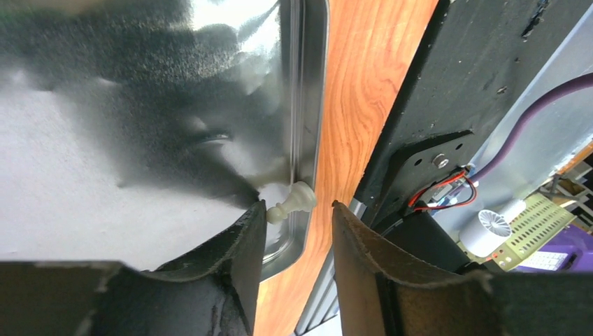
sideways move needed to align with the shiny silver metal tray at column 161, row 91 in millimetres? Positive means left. 38
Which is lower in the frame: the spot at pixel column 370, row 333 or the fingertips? the spot at pixel column 370, row 333
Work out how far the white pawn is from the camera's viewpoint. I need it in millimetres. 147
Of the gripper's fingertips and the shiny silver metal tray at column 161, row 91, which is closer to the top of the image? the shiny silver metal tray at column 161, row 91
